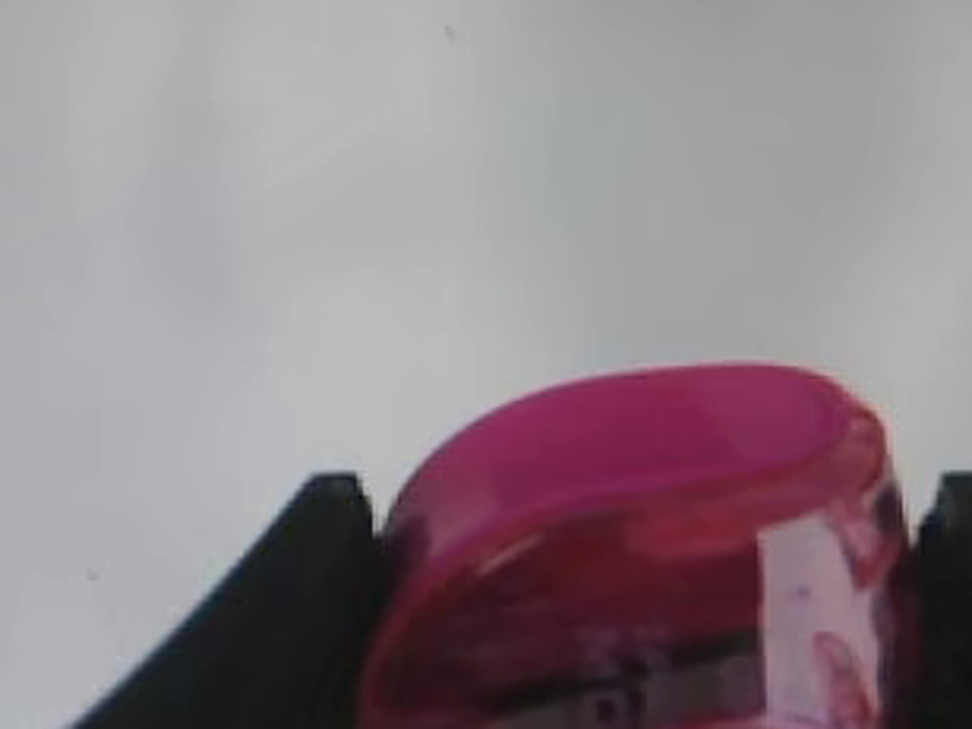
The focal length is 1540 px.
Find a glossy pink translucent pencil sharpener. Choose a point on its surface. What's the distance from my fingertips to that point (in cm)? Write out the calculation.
Where the fingertips would meet: at (637, 517), depth ≈ 12.1 cm
Glossy pink translucent pencil sharpener: at (635, 686), depth ≈ 10.8 cm
Forward = object depth − fingertip depth = 10.8 − 12.1 = -1.3 cm
Right of the fingertips ≈ 0.0 cm
Down from the fingertips ≈ 0.9 cm
Straight-line distance = √(forward² + right² + down²) = √((-1.3)² + 0.0² + 0.9²) = 1.6 cm
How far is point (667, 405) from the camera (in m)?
0.109
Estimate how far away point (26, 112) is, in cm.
27.2
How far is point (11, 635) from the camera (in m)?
0.276
